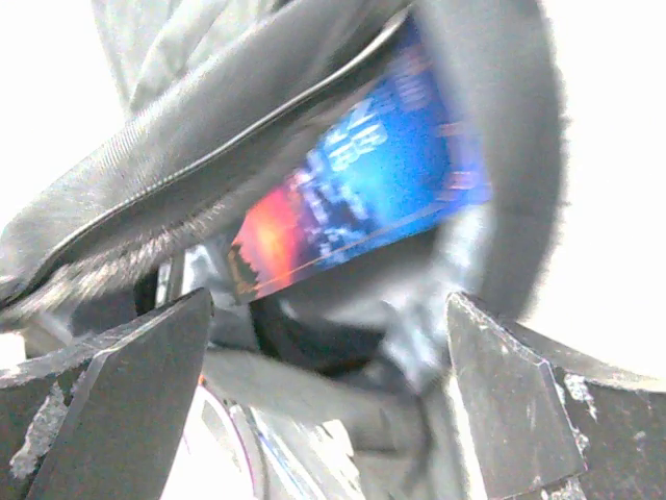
Say which is nearer to the lens: the point at (343, 321) or the point at (365, 27). Format: JSON -> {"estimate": "point at (365, 27)"}
Say which is nearer to the lens: the point at (366, 327) or the point at (644, 300). Format: JSON -> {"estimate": "point at (644, 300)"}
Say which is nearer to the lens: the point at (607, 101) or the point at (485, 341). Format: JSON -> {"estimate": "point at (485, 341)"}
